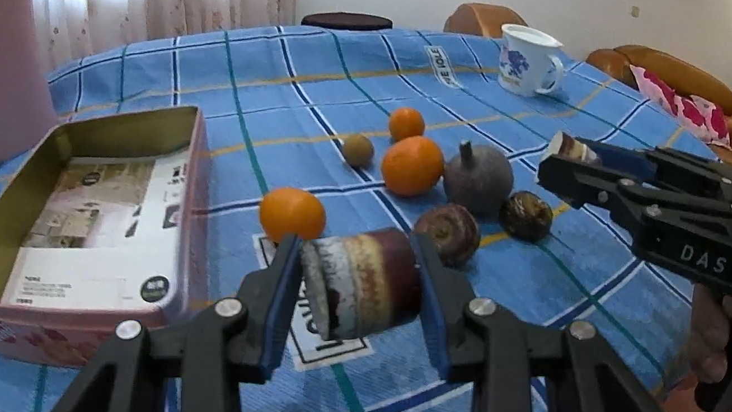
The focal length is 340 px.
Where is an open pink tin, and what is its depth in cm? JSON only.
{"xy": [85, 215], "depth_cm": 19.3}
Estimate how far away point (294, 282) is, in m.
0.097
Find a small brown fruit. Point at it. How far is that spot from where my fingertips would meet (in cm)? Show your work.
Where the fingertips would meet: at (354, 245), depth ≈ 13.1 cm
Small brown fruit: at (357, 150), depth ≈ 27.4 cm
Forward = object depth - fingertip depth = 27.4 - 13.1 = 14.3 cm
Right of the fingertips ≈ 0.2 cm
Down from the fingertips ≈ -3.9 cm
Distance = sqrt(forward^2 + right^2 + down^2) = sqrt(14.3^2 + 0.2^2 + (-3.9)^2) = 14.8 cm
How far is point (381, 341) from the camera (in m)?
0.146
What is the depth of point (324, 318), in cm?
9.0
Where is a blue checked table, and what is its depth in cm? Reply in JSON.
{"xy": [253, 86], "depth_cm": 41.7}
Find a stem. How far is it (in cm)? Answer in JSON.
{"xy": [466, 151], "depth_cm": 21.4}
